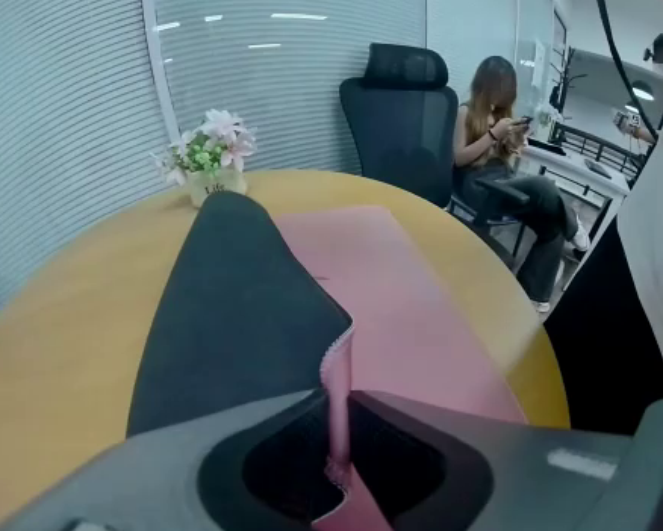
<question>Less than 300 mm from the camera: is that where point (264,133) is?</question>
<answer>no</answer>
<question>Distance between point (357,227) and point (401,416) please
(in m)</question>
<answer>about 0.273 m</answer>
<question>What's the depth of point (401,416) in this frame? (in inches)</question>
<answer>about 3.0 in</answer>
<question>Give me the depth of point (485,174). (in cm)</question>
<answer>about 102.7 cm</answer>
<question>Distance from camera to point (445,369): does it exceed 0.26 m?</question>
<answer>no</answer>
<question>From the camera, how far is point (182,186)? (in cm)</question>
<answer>about 63.3 cm</answer>
